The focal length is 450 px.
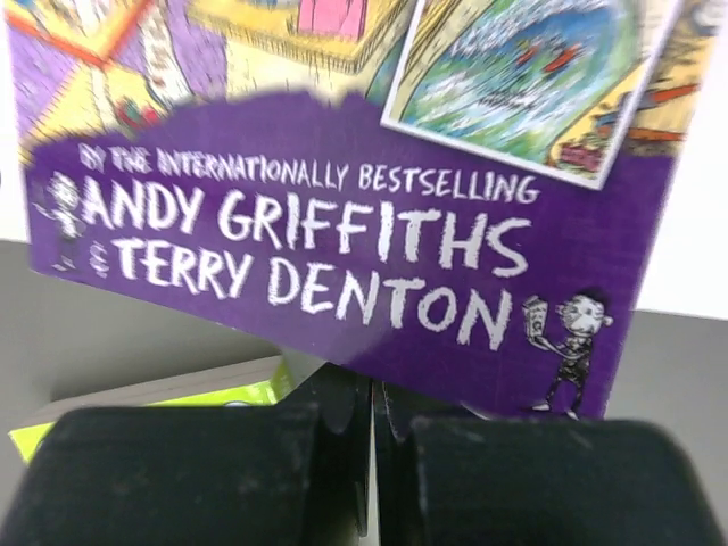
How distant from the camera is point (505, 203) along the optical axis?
71 millimetres

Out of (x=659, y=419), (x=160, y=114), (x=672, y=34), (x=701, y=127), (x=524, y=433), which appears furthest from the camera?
(x=659, y=419)

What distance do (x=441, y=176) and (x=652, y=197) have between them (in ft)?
0.104

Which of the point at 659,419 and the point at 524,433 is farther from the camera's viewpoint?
the point at 659,419

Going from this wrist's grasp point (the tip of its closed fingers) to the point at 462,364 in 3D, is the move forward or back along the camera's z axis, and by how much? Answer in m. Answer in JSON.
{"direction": "back", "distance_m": 0.070}

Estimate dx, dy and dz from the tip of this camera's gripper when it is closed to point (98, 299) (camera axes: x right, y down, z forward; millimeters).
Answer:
(-130, -7, 61)

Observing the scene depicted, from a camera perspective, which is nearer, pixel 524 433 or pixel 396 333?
pixel 524 433

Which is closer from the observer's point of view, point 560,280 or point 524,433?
point 524,433

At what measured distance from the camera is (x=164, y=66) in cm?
8.0

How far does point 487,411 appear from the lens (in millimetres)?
79

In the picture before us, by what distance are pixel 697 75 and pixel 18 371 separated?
0.292 m

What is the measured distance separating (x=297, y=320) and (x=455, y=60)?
0.173ft

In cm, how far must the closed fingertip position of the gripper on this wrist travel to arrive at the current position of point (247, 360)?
8.8

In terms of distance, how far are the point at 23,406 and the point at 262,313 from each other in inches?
8.97

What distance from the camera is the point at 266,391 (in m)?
0.191

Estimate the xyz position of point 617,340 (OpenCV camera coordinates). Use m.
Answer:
(0.040, 0.011, 0.071)

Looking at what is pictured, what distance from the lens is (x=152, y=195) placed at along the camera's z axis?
8.6 centimetres

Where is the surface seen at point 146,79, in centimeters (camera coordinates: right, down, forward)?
(-4.1, -3.6, 8.1)

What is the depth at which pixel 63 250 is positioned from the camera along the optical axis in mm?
93

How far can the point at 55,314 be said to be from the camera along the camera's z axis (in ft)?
0.704

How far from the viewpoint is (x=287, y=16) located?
0.074 m

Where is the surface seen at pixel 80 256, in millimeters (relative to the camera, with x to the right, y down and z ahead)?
(-61, -4, 92)

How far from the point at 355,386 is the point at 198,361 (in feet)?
0.491

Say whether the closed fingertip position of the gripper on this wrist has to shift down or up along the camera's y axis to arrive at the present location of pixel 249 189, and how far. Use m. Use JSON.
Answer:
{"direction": "up", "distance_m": 0.035}

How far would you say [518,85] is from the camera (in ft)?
0.221

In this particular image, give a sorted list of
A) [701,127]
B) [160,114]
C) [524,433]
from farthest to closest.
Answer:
[701,127] → [160,114] → [524,433]
